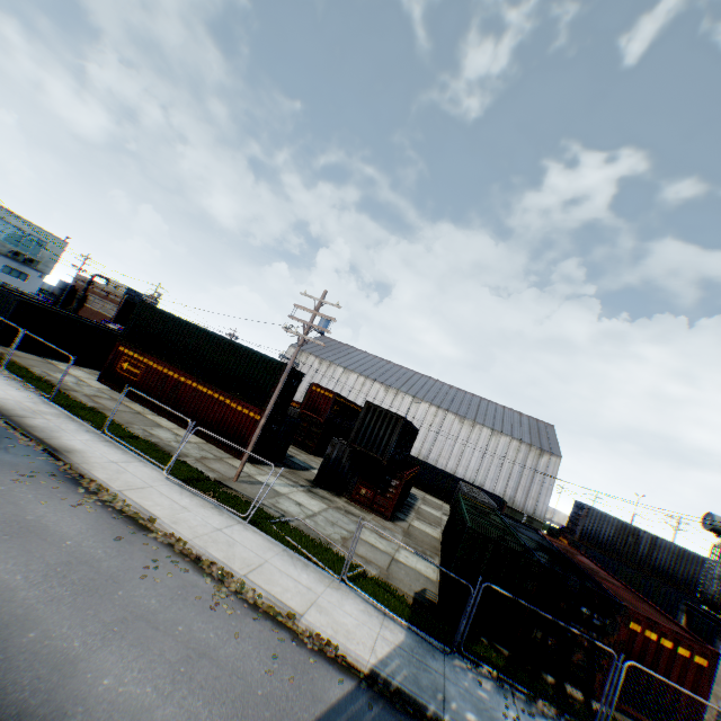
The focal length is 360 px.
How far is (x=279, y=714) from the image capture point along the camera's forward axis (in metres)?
6.28

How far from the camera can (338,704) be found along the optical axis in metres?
7.04

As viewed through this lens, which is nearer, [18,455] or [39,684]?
[39,684]

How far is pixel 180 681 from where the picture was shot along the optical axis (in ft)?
19.9

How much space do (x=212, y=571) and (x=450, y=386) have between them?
62665 mm

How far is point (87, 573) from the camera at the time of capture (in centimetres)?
747

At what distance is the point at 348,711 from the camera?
700cm

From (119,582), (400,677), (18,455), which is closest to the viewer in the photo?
(119,582)

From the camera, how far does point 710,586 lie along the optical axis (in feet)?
45.5

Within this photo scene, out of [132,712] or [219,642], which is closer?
[132,712]

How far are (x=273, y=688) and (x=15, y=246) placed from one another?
59.3 metres

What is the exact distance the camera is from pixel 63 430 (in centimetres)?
1349

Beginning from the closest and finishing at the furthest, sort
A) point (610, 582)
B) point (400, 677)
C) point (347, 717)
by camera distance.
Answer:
1. point (347, 717)
2. point (400, 677)
3. point (610, 582)

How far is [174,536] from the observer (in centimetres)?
1004

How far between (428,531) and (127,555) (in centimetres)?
1925

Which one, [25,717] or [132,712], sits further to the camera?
[132,712]

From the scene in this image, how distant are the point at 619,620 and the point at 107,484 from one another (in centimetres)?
1673

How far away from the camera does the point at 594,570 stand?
56.8 ft

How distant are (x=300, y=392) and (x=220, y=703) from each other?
5683 centimetres

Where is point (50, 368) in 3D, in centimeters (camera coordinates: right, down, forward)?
(-1844, 50, 2142)

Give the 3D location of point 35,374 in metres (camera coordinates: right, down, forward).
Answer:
(-16.90, 0.73, 18.75)

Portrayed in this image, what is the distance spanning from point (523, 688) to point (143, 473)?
44.3 ft

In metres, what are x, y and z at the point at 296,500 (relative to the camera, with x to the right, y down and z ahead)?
(-3.12, 6.87, 17.66)
